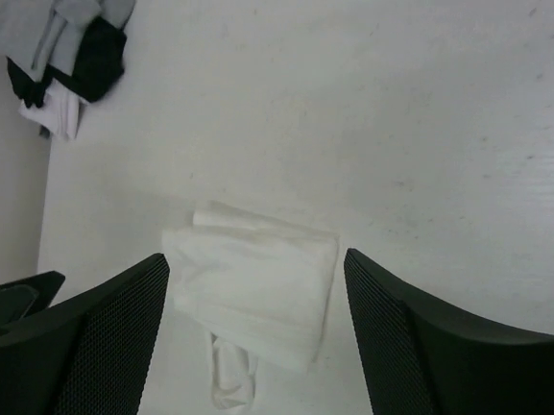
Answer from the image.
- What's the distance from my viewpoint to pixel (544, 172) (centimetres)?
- about 21.3 centimetres
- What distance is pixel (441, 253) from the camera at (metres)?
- about 0.242 metres
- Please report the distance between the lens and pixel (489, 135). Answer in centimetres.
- about 23.2 centimetres
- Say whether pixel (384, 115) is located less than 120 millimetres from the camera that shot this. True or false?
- false
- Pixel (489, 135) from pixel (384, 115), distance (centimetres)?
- about 7.1 centimetres
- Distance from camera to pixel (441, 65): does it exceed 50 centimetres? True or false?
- false
